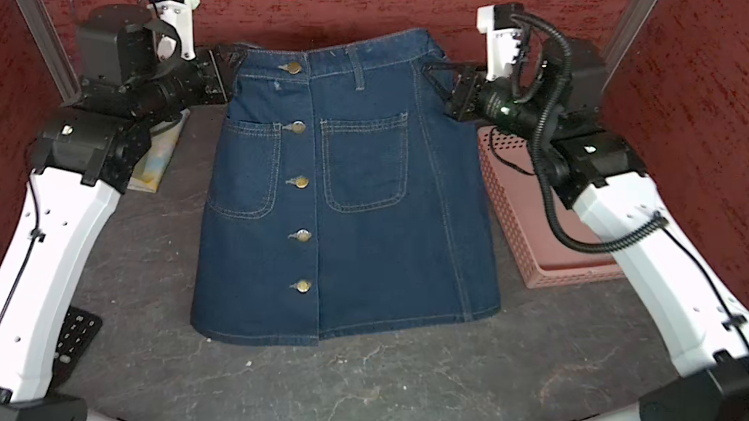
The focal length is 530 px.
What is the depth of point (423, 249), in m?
0.758
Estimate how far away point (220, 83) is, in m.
0.577
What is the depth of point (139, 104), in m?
0.517
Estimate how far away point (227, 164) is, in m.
0.689
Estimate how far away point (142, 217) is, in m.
1.051
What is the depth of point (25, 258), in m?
0.423
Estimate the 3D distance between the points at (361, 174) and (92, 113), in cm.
36.8
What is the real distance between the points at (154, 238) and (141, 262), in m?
0.054
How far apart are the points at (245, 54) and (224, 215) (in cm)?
21.5
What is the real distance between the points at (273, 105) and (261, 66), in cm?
5.2
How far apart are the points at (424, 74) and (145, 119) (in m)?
0.395
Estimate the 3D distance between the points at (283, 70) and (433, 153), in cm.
24.1
